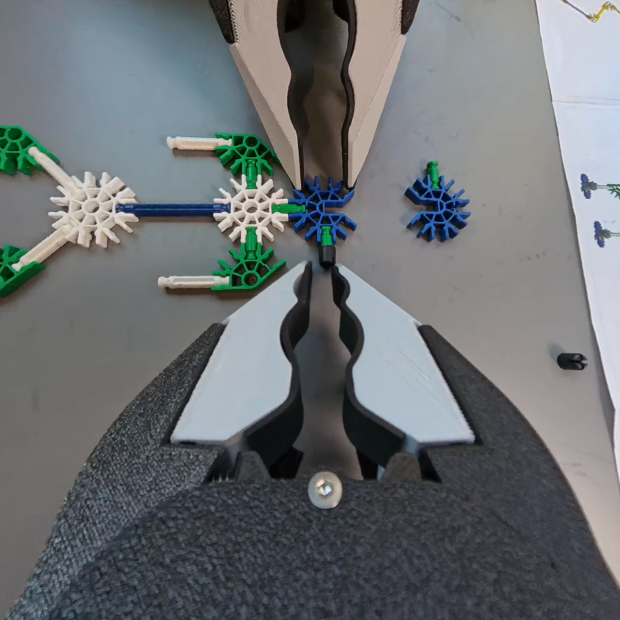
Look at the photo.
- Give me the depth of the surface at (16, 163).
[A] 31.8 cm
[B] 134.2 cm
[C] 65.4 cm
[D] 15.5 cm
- D
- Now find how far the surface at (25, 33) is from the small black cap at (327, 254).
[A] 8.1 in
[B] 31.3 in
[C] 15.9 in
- A
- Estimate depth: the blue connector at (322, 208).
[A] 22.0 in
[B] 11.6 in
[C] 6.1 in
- C
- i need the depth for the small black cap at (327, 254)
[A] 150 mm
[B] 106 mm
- A
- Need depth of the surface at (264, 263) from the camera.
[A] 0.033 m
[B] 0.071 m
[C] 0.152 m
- C
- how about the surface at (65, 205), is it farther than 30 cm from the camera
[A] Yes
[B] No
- B
